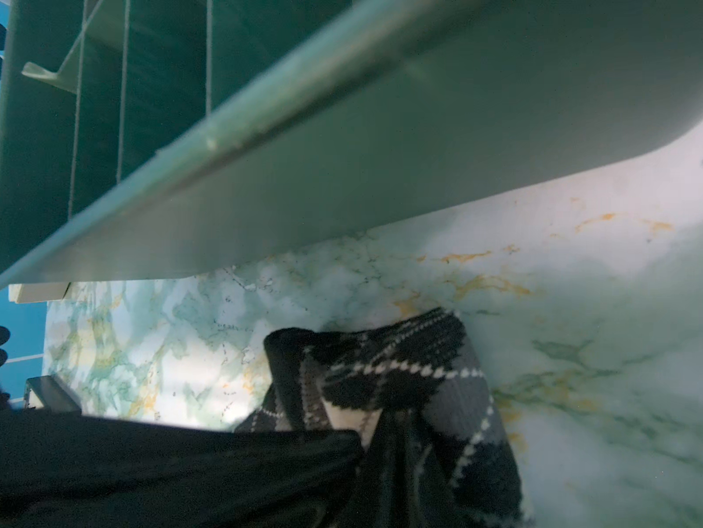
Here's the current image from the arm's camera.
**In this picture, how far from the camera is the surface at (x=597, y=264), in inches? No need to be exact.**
Approximately 3 in.

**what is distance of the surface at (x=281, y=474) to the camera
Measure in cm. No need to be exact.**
Around 7 cm.

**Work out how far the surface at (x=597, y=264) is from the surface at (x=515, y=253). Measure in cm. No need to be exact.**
Around 2 cm.

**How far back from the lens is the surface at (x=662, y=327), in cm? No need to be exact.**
Somewhere near 7 cm.

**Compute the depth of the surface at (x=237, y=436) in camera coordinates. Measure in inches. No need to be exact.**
Close to 3 in.

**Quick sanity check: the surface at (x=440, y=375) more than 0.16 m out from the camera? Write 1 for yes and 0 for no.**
0

